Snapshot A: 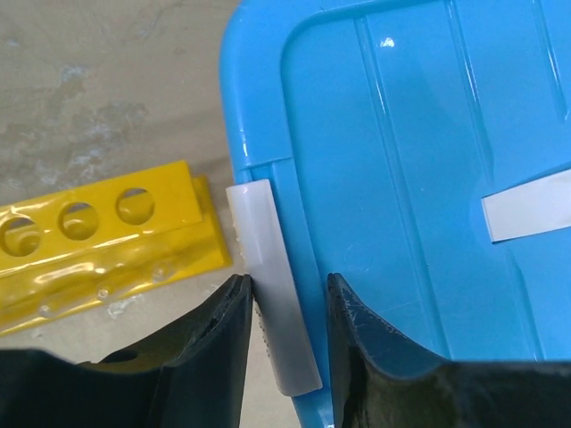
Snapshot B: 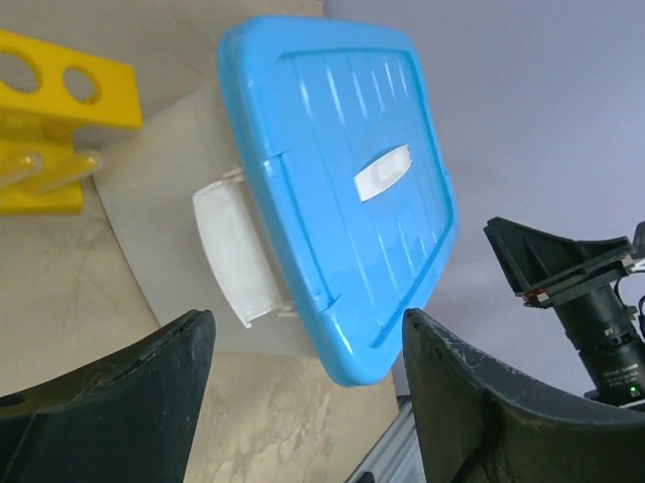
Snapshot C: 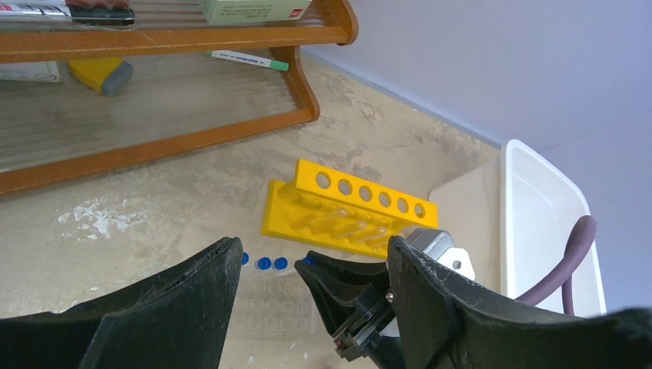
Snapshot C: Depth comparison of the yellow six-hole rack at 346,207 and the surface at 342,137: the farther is the surface at 342,137.
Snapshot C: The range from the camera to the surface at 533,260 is 605 millimetres.
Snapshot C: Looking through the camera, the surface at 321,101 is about 568 millimetres away.
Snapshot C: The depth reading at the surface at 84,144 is 363 millimetres.
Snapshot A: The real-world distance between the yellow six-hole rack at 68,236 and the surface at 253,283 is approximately 140 millimetres.
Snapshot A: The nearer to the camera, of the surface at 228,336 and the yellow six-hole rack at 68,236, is the surface at 228,336.
